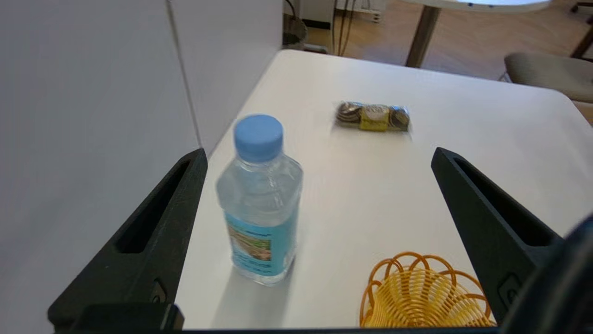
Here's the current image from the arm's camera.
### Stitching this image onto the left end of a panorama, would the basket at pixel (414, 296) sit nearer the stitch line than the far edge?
Yes.

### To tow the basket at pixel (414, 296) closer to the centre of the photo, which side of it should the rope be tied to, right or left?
Left.

